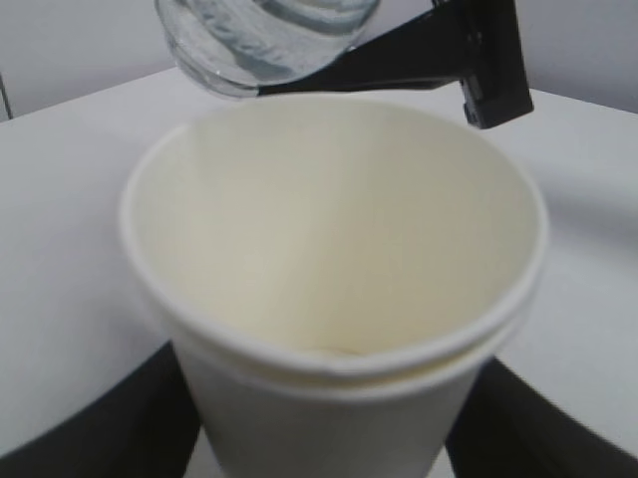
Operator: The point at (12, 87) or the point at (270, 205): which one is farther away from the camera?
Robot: point at (12, 87)
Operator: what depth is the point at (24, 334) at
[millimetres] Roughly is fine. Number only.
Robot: 203
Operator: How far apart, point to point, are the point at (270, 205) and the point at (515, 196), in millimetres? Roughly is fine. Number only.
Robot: 58
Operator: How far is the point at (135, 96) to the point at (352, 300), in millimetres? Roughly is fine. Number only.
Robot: 370
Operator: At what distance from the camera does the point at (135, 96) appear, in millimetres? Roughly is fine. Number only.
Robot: 442
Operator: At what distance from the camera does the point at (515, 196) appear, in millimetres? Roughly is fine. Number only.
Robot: 93
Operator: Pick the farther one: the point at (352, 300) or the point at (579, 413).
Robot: point at (579, 413)
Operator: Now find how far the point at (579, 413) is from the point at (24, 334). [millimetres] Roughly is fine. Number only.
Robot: 225
